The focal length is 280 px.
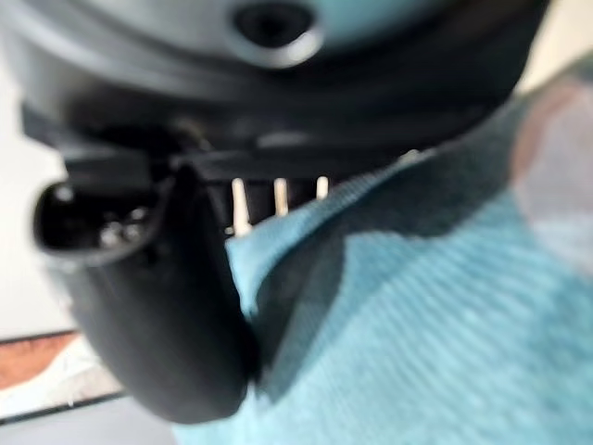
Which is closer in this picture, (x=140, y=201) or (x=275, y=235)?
(x=140, y=201)

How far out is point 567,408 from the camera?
41 mm

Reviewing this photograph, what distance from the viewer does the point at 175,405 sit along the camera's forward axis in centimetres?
8.6

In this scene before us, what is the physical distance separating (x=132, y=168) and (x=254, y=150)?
0.090 feet

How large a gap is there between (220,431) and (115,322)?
0.072m

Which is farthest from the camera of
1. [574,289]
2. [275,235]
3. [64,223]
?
[275,235]

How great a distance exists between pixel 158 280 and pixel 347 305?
47 mm

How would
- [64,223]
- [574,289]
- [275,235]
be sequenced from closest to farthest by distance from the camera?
1. [574,289]
2. [64,223]
3. [275,235]

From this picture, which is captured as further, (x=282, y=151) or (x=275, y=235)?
(x=275, y=235)

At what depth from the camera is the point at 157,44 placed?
40mm

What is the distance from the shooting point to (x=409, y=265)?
0.067 meters

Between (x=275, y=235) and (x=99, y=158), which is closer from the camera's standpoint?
(x=99, y=158)

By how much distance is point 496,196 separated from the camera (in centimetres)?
6.2

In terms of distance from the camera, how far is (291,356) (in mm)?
83

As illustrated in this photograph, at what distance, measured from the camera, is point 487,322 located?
52mm

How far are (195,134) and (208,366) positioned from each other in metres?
0.065

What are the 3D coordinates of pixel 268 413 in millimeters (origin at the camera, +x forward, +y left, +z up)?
(89, 9, -58)

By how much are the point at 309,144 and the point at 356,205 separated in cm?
3.1

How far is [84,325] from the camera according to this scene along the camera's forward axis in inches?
2.62

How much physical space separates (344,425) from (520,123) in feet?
0.274

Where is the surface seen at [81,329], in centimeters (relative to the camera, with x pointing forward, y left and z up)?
(6.9, 5.3, -2.4)

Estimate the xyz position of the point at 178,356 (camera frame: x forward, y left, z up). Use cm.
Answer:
(7.6, 3.2, -3.4)

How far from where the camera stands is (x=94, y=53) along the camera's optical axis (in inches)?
1.58
